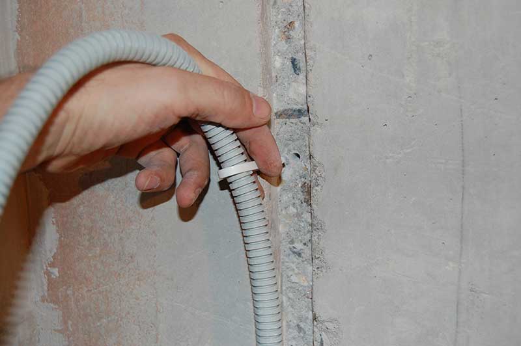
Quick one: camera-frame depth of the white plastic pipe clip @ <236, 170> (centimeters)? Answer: 46.8 centimeters
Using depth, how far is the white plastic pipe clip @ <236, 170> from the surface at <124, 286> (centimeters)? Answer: 14.4 centimeters
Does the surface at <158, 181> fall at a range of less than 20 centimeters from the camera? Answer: nope
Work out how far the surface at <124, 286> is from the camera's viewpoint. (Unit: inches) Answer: 21.6 inches
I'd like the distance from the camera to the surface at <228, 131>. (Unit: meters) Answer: 0.465 meters
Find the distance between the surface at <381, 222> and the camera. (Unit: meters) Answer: 0.486 meters
